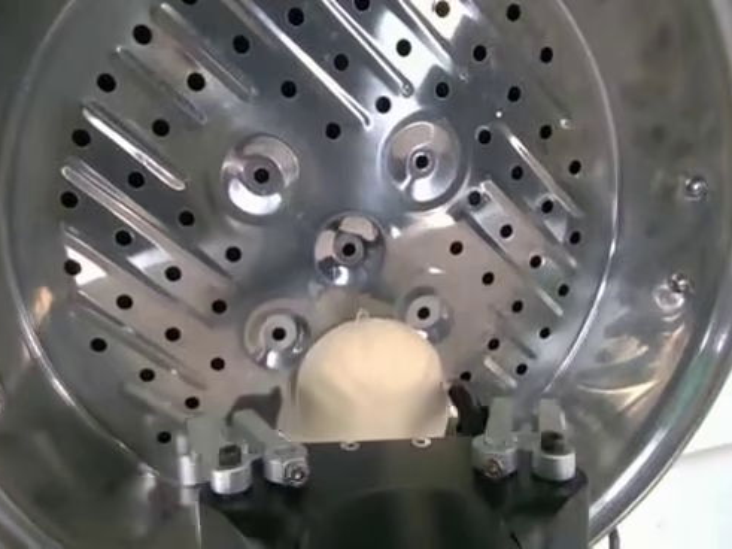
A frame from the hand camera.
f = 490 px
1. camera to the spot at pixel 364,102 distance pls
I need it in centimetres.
21.2 centimetres.
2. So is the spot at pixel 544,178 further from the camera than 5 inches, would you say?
Yes.
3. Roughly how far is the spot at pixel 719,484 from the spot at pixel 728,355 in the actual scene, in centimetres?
39.5 centimetres.
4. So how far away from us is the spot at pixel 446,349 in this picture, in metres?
0.256 metres.
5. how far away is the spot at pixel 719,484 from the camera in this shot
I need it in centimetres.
49.2 centimetres.
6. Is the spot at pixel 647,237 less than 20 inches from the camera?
Yes.
